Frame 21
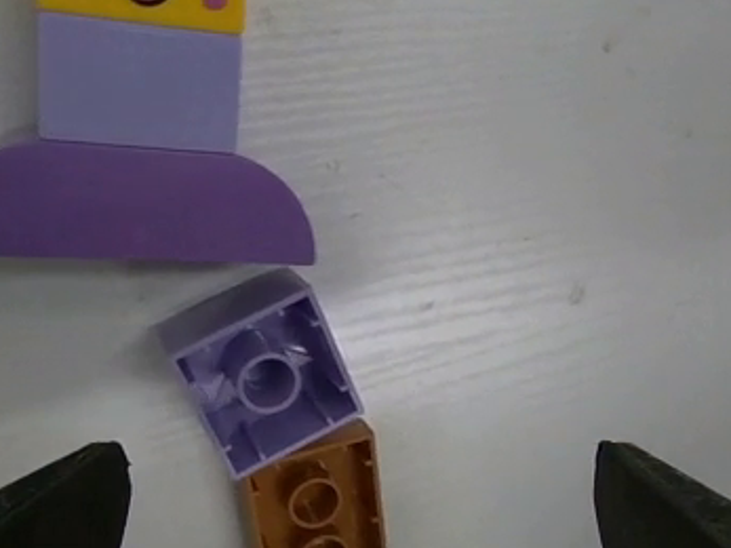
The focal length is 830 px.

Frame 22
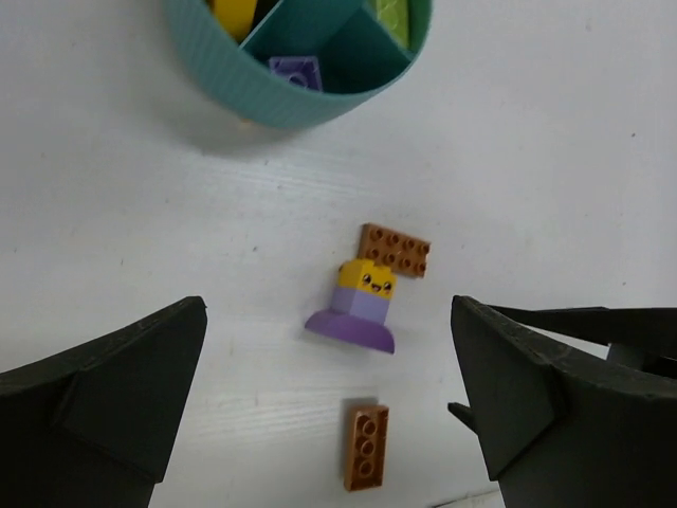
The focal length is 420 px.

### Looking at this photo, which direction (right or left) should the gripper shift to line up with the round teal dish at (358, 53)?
right

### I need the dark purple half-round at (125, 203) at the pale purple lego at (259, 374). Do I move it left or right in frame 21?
right

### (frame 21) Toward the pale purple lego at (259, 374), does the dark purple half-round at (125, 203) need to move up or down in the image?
down

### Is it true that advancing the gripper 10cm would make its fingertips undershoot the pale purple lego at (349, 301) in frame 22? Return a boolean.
false

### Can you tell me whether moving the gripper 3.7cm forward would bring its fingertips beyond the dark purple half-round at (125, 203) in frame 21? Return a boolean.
true

